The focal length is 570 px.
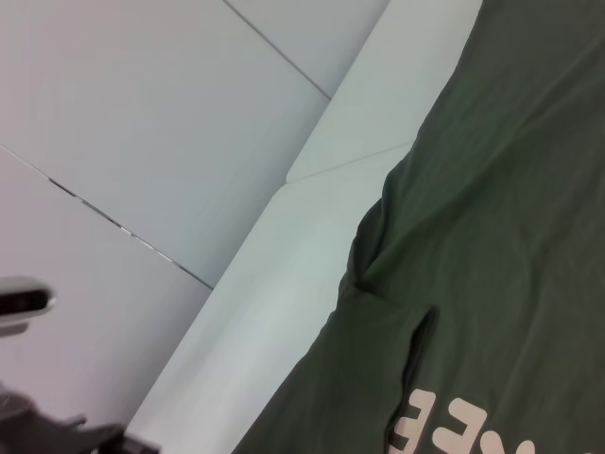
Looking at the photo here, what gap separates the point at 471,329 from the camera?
0.382 meters

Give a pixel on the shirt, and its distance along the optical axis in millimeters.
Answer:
(492, 237), 420 millimeters

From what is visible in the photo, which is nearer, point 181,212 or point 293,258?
point 293,258

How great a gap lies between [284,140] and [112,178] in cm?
30.8

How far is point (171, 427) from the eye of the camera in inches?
28.16

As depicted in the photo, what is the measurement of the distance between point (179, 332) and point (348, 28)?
639mm

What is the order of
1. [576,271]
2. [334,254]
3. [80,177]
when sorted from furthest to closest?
[80,177]
[334,254]
[576,271]

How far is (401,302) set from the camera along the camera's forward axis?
46.1 cm

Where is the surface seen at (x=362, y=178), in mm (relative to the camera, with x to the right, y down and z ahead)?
(68, -64, 710)

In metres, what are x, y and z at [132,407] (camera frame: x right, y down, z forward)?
(-0.281, 0.285, 0.928)

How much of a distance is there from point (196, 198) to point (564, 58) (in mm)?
637

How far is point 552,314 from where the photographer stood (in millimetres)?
337

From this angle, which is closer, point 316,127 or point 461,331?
point 461,331

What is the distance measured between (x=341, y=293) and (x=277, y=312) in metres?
0.166

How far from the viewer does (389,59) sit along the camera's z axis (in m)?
0.916

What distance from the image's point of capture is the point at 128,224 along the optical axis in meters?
0.923

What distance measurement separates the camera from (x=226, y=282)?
89.7cm

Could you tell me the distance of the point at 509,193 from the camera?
43.4 centimetres
